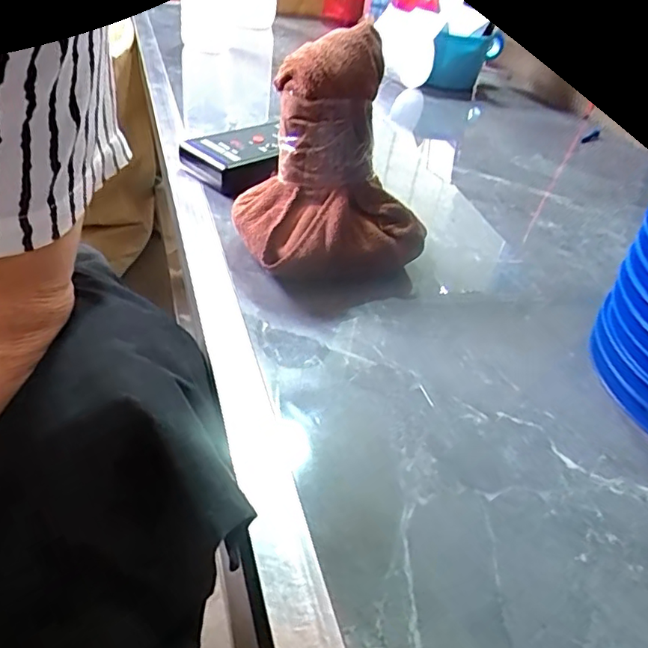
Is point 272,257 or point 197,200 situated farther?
point 197,200

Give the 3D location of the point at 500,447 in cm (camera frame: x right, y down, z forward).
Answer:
(8.7, 6.1, 28.0)

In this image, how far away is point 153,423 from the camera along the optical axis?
0.717ft

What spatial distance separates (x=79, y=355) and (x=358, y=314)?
0.167 meters

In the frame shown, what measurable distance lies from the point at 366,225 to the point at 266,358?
4.85 inches

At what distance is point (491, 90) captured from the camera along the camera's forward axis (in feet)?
3.178

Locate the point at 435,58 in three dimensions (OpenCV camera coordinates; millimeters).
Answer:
(168, -398, 850)

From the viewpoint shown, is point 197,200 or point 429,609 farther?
point 197,200

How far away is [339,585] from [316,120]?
0.875ft

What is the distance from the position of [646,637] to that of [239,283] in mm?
274

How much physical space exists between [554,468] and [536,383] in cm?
6.2

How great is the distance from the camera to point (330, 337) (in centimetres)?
33.3

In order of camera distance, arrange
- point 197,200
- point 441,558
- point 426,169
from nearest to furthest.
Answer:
point 441,558
point 197,200
point 426,169

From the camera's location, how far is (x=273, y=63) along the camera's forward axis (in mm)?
1038

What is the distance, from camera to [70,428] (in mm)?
227

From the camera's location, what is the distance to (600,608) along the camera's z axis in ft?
0.719

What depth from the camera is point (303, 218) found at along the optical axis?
0.368 metres

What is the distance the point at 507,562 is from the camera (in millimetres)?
230

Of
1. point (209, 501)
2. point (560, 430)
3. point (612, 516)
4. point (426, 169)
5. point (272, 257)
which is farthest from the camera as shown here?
point (426, 169)

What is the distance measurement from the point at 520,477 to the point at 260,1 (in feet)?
3.461

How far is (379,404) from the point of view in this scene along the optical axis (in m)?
0.294

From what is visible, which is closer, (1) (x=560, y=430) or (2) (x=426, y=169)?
(1) (x=560, y=430)

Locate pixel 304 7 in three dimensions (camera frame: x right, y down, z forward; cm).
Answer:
(-4.0, -66.3, 118.8)
